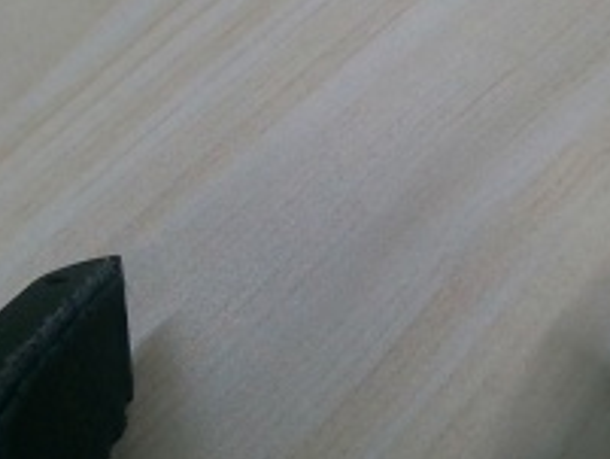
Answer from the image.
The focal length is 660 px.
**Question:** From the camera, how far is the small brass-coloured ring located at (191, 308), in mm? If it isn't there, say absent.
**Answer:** absent

**Question:** Is the table located at (326, 117) nearer to the camera than the spot at pixel (116, 366), or the other way round? If it isn't there, say absent.
**Answer:** The spot at pixel (116, 366)

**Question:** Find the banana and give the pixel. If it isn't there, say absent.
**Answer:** absent

